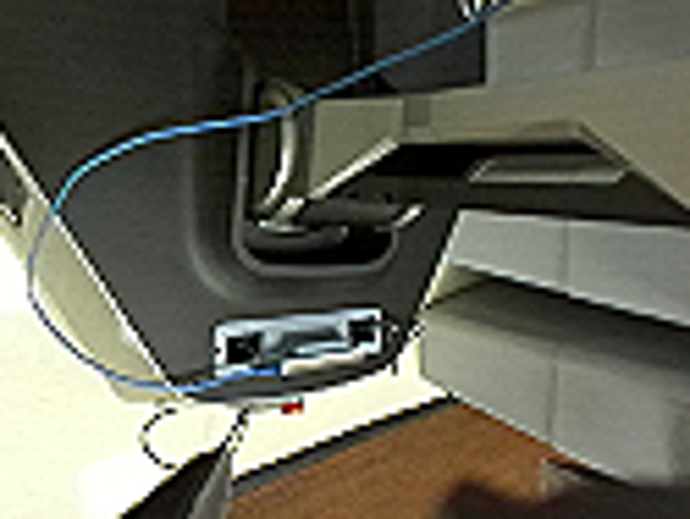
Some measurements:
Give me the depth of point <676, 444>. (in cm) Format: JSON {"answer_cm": 86.3}
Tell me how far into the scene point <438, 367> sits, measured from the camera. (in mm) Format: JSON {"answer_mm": 1262}
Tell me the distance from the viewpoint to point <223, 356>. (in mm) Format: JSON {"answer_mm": 467}
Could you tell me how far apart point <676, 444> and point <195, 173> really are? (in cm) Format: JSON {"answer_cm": 88.1}
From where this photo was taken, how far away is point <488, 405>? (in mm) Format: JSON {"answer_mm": 1158}
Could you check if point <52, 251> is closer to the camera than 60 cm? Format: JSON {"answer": true}
